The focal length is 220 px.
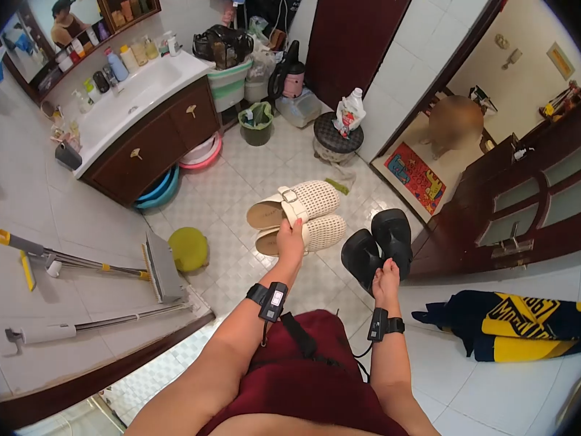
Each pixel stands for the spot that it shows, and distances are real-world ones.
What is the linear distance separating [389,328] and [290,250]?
0.28m

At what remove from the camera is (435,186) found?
1.56 metres

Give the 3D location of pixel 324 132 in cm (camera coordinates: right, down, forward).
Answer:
(21.3, -52.6, 130.7)

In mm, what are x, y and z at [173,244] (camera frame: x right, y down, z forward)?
(-734, 161, 1266)

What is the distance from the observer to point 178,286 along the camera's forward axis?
2.778ft

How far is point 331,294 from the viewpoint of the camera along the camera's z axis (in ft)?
4.36

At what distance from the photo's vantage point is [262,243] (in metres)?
0.59

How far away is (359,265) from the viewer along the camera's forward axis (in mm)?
610

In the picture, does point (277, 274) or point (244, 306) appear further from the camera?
point (277, 274)

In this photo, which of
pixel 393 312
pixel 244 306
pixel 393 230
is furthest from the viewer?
pixel 393 230

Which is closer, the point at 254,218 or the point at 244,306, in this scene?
the point at 244,306

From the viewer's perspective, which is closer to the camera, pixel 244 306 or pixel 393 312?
pixel 244 306

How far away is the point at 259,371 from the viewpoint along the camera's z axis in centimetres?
26.8

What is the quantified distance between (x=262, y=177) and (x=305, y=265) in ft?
2.18

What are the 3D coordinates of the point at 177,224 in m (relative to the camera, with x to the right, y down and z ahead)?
(-0.782, 0.044, 1.415)

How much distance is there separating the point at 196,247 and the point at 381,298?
1133 mm

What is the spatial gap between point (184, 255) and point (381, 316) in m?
1.21

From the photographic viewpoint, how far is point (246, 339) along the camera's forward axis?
13.47 inches

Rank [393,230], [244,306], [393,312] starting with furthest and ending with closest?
[393,230], [393,312], [244,306]

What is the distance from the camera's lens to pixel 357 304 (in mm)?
1257

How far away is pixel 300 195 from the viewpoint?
0.55m

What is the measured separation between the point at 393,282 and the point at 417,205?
1249 mm

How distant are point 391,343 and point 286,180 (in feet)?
4.28
